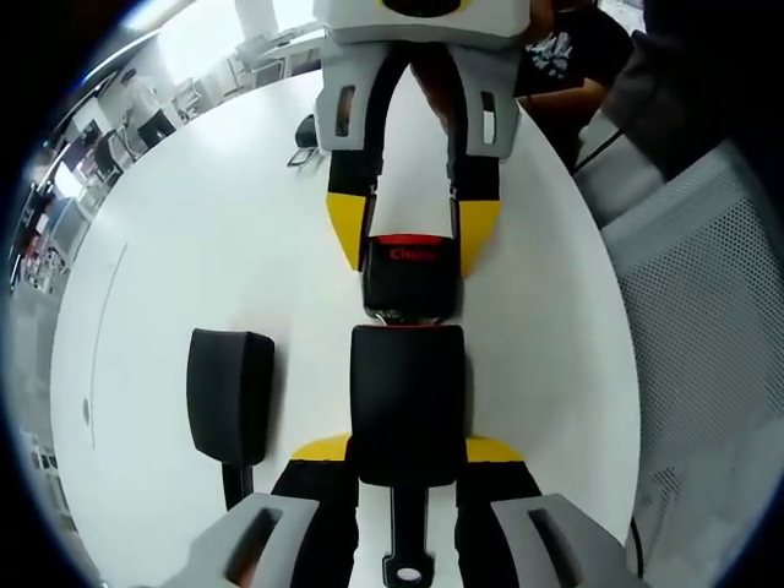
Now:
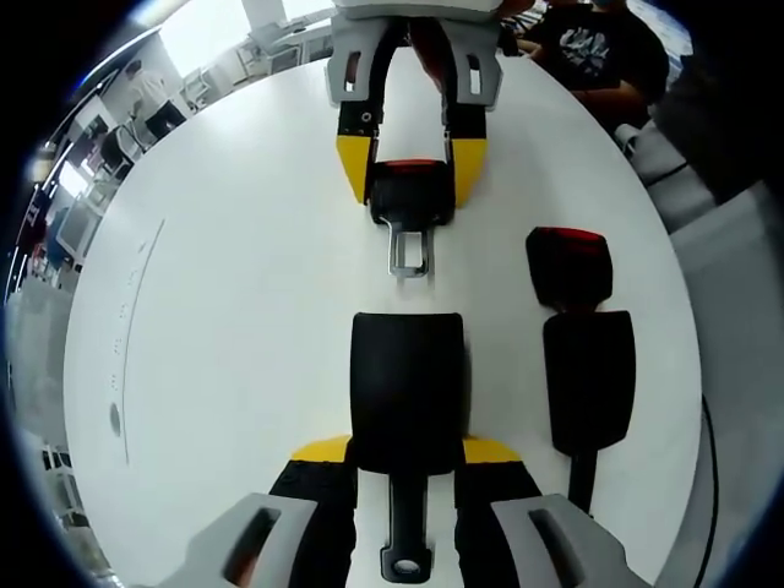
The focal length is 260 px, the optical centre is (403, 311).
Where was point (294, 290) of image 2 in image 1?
[187, 299]
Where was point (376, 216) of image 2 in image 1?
moved
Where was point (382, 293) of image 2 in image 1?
[238, 301]
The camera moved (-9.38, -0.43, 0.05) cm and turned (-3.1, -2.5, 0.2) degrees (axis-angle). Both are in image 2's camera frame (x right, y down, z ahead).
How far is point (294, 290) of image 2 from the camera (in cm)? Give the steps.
In image 1: (187, 299)
Lens distortion: too large to triangulate
Depth ≈ 16.1 cm
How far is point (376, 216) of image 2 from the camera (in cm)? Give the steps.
In image 1: it moved, so can't triangulate
Depth ≈ 15.4 cm
